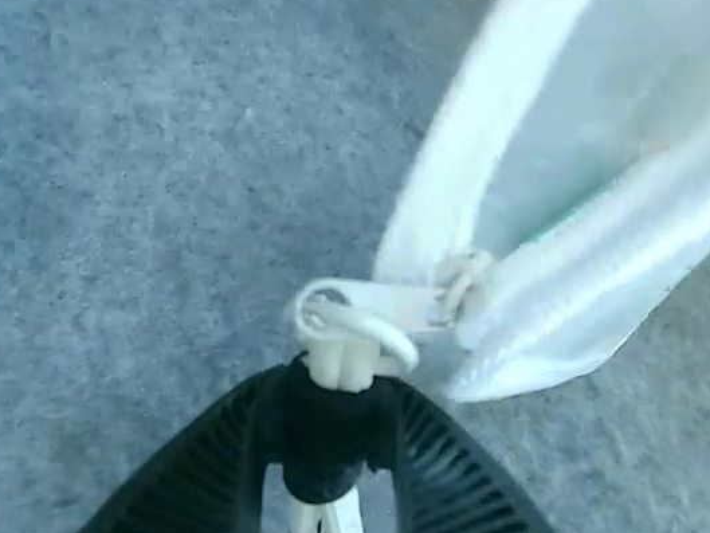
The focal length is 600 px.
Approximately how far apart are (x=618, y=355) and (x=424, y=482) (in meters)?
0.203

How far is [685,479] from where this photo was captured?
24.3cm

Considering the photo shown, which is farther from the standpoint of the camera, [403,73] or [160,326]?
[403,73]

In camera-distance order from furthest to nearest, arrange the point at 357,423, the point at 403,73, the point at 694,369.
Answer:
the point at 403,73 > the point at 694,369 > the point at 357,423

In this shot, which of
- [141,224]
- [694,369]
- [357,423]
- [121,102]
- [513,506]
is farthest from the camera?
[694,369]

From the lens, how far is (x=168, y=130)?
0.244 metres

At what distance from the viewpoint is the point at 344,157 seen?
27.3 cm

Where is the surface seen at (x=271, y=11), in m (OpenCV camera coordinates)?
(-0.042, -0.128, 0.307)

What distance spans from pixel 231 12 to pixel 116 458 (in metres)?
0.215

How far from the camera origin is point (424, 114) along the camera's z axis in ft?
1.013

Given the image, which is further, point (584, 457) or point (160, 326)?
point (584, 457)

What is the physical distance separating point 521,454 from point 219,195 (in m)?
0.151

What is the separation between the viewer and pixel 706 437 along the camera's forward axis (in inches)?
10.23

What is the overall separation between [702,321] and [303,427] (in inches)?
10.33

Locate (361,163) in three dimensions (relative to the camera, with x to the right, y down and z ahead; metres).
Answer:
(0.003, -0.047, 0.275)

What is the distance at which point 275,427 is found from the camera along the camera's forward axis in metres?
0.114

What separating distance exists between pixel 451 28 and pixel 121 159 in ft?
0.719

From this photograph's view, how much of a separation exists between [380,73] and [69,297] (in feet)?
0.629

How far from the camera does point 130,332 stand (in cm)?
19.6

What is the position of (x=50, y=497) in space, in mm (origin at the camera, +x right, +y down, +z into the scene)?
(-82, 62, 164)

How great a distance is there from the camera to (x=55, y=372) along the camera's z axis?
0.181 meters

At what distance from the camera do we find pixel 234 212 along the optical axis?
0.235 m

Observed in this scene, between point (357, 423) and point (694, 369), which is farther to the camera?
point (694, 369)
